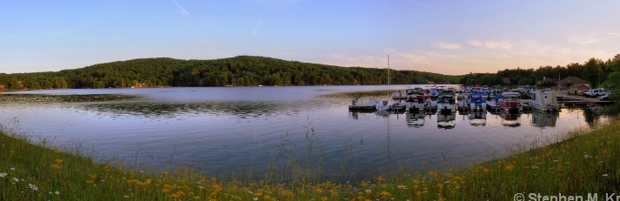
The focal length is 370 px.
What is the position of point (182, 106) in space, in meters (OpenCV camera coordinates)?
(-22.64, 1.08, 66.52)

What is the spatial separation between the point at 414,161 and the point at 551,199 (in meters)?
13.0

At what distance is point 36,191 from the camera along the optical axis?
22.4ft

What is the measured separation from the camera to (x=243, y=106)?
6678 cm

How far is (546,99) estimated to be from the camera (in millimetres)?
47663

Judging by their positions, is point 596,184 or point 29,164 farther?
point 29,164

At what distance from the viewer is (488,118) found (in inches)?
1664

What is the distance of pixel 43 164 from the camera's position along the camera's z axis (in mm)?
9641

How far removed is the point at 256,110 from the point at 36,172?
47.8 metres

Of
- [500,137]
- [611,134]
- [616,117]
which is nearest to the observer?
[611,134]

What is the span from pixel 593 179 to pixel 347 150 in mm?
15943

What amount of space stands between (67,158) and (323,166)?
10.2 metres

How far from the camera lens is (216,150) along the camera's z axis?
926 inches

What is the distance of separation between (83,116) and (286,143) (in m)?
35.6

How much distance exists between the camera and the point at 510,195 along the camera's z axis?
7.22 meters

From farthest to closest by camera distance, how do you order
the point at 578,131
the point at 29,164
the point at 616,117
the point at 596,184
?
the point at 616,117
the point at 578,131
the point at 29,164
the point at 596,184

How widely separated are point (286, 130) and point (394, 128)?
393 inches

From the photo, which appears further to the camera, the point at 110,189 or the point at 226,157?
the point at 226,157

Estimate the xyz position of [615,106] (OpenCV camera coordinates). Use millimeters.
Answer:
(42975, 854, 50232)

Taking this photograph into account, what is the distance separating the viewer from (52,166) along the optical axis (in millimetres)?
9213

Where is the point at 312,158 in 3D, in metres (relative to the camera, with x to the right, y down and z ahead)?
(0.16, 3.19, 20.19)

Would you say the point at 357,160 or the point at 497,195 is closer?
the point at 497,195

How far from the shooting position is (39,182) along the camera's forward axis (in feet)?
25.1
